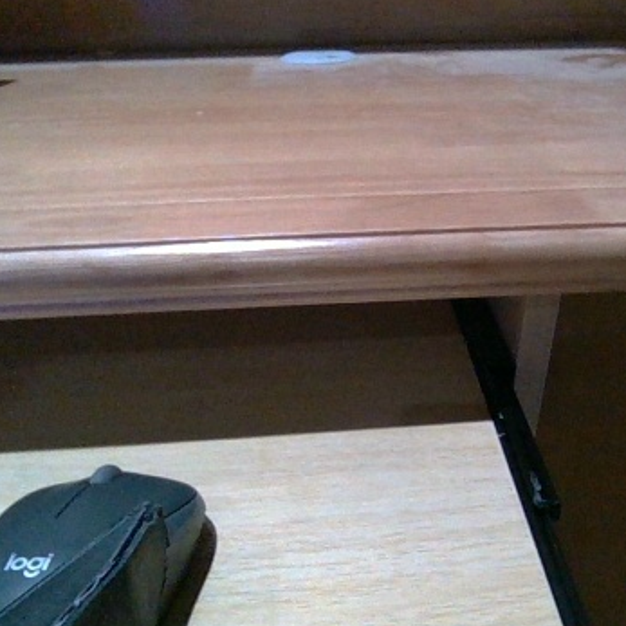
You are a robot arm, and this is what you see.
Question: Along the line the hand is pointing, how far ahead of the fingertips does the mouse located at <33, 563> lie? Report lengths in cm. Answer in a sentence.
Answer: In the pointing direction, the distance still to close between the jaws and the mouse located at <33, 563> is 5 cm.

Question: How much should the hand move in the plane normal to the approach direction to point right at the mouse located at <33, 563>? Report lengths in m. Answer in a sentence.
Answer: To line the gripper up with the mouse located at <33, 563> in its own frame, it should move 0.10 m to the left and 0.06 m down.

